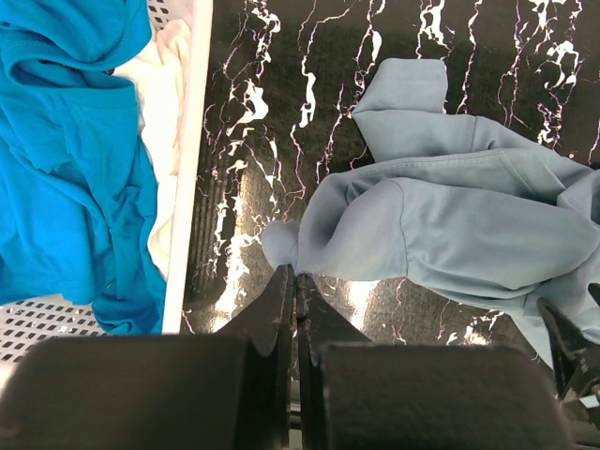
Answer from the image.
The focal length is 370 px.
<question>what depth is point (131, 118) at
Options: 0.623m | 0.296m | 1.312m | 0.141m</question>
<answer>0.296m</answer>
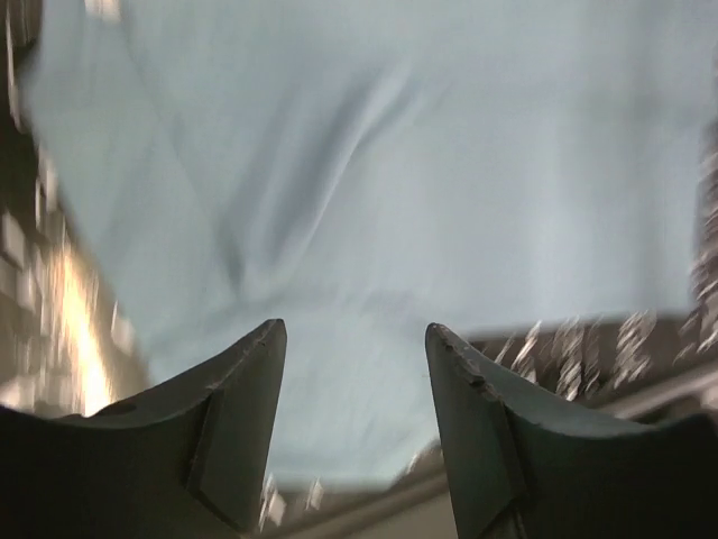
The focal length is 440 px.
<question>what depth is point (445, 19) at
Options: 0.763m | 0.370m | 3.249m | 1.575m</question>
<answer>0.370m</answer>
